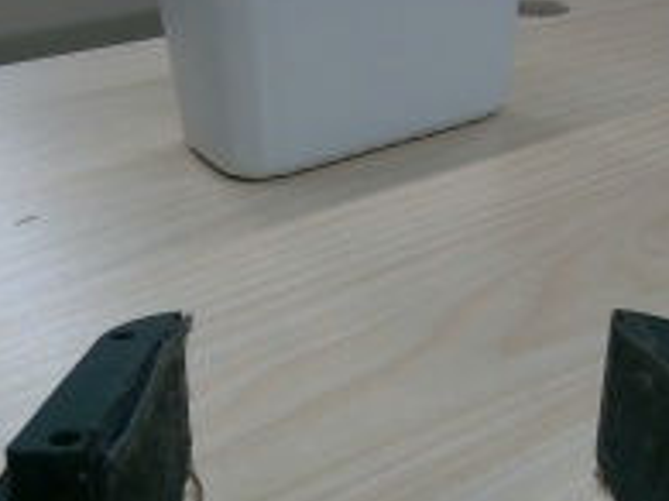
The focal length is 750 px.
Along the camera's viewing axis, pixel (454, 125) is 33 centimetres out.
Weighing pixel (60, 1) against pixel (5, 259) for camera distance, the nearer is pixel (5, 259).
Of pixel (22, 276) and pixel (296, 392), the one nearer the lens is pixel (296, 392).
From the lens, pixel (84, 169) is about 31 centimetres away.
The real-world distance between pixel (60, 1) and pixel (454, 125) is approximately 140 centimetres.
